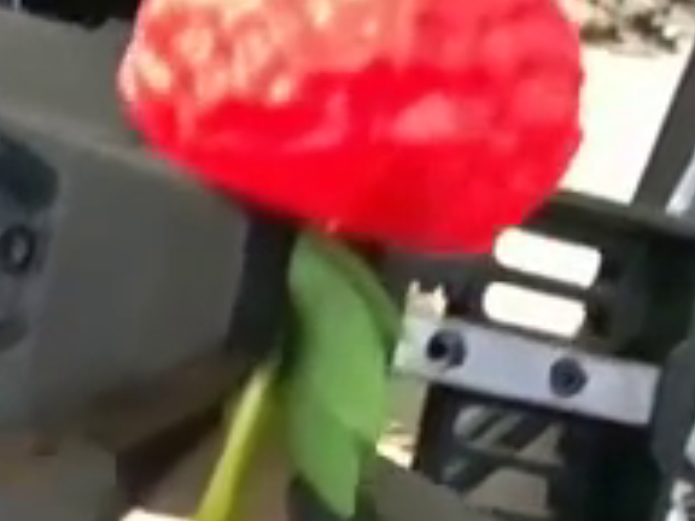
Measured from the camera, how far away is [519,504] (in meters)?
0.193

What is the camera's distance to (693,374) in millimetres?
193

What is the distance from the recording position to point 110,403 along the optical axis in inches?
4.28

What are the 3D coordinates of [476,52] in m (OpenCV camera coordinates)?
(0.009, -0.016, 0.092)

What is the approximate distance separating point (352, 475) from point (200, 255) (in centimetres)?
2.2

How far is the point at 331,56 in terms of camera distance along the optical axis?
92 millimetres

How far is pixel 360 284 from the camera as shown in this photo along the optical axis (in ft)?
0.325

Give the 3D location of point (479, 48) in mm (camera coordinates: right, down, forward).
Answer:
(9, -16, 92)

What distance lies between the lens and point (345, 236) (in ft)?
0.330

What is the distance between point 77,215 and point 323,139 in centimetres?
2.7

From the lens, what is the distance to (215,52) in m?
0.097

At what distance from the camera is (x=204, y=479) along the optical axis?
11.9cm

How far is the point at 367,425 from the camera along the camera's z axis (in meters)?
0.099

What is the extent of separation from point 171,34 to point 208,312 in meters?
0.024

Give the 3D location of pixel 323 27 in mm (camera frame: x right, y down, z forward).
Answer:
(-2, -18, 92)
